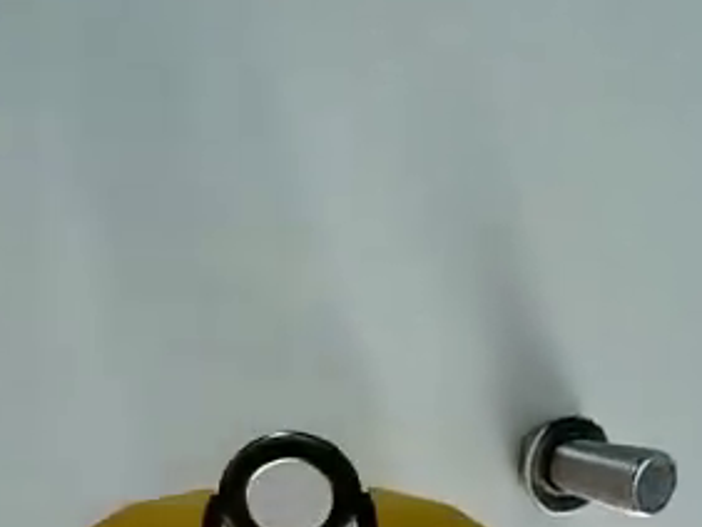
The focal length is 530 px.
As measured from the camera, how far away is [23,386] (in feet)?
0.568

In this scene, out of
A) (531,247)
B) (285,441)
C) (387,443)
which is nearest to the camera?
(285,441)

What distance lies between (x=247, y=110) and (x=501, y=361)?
0.141m

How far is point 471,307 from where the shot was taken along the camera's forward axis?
0.644ft

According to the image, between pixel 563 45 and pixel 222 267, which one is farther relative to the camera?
pixel 563 45

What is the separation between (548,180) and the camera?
21.2 centimetres

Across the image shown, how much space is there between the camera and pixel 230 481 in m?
0.118

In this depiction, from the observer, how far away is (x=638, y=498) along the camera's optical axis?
11.8 centimetres

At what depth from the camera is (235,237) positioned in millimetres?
194

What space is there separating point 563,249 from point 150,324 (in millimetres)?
165

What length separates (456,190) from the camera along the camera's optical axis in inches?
8.14

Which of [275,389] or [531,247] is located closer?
[275,389]

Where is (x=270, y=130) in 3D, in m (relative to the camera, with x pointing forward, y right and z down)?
(0.206, -0.031, -0.054)

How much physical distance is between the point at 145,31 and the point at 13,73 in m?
0.069

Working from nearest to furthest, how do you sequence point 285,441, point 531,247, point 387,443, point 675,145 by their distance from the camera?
point 285,441
point 387,443
point 531,247
point 675,145

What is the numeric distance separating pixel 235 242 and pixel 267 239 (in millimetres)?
12

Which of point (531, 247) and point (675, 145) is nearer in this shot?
point (531, 247)

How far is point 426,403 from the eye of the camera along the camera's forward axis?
186mm

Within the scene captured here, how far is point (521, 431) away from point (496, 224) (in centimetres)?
8.0

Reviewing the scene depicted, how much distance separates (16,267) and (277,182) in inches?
4.45

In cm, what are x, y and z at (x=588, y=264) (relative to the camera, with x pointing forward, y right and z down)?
(20.5, 10.0, 0.0)

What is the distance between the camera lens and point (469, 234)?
0.203m

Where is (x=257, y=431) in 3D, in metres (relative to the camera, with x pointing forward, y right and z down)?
(0.179, -0.032, 0.060)
